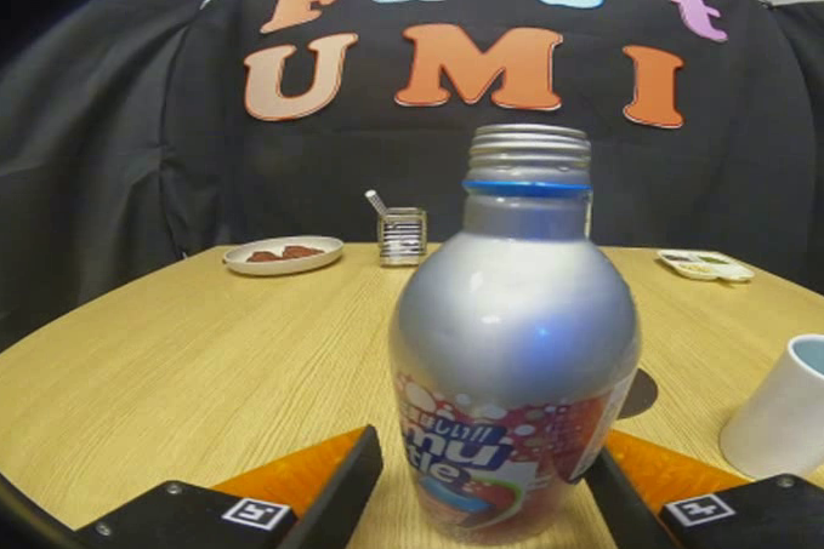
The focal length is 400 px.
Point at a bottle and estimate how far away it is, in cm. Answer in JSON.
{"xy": [513, 365], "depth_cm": 8.4}
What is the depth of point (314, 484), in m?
0.099
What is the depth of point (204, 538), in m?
0.056
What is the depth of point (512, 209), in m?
0.089
